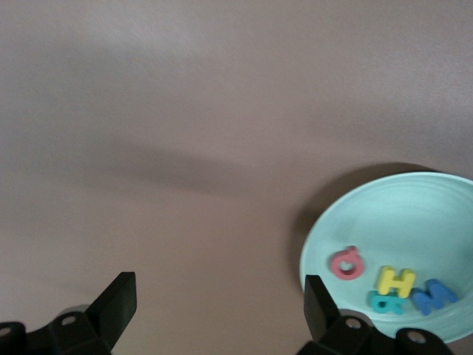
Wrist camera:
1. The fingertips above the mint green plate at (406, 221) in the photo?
no
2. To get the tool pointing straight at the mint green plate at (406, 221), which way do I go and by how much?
right 17.7 centimetres, then up 1.1 centimetres
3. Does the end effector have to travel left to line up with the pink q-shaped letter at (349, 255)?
no
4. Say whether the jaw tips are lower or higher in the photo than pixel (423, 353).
higher
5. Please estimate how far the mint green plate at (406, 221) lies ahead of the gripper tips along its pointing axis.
about 11.9 centimetres
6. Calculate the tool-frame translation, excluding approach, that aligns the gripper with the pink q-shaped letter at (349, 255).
right 12.3 centimetres, then down 2.5 centimetres
